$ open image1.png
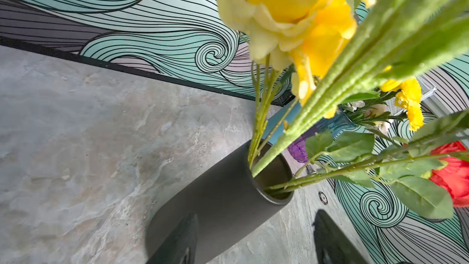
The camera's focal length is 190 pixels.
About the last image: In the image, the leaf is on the right.
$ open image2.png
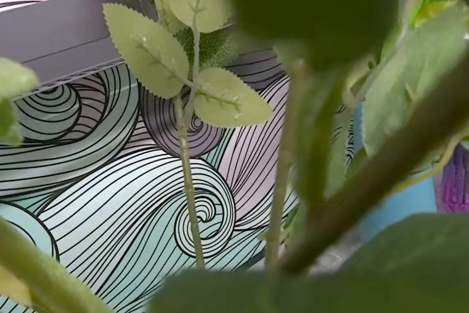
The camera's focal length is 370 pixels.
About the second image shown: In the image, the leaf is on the left.
